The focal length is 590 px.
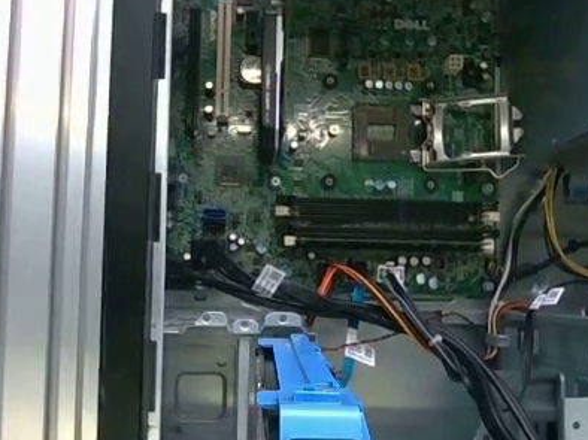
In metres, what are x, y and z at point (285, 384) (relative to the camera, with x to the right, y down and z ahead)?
(-0.002, 0.040, 0.143)

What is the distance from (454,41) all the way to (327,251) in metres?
0.187

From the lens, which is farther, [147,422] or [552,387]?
[552,387]

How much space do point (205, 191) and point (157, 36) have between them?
0.521 ft

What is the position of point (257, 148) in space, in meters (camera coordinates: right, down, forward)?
(-0.027, -0.051, 0.430)

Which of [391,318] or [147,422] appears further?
[391,318]

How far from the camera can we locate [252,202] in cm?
42.5

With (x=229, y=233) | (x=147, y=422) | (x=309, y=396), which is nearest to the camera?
(x=309, y=396)

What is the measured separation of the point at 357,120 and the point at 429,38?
0.265 feet

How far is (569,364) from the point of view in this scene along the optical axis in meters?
0.338

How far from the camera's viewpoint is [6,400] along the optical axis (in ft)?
1.333

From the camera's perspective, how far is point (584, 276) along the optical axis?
40.2cm

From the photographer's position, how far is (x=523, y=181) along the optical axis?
0.458 m

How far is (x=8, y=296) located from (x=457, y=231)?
1.074 ft

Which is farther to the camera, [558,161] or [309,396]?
[558,161]

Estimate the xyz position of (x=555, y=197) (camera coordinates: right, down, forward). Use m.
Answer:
(0.199, -0.017, 0.459)

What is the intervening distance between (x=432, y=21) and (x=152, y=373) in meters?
0.337

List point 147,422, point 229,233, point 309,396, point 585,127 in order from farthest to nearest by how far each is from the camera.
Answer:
point 229,233
point 585,127
point 147,422
point 309,396

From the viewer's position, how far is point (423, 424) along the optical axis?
43.5cm

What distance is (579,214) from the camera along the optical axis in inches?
18.10

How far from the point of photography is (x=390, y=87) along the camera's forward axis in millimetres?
440

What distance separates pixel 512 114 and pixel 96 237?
31.0 cm

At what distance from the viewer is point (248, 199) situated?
42.5 centimetres
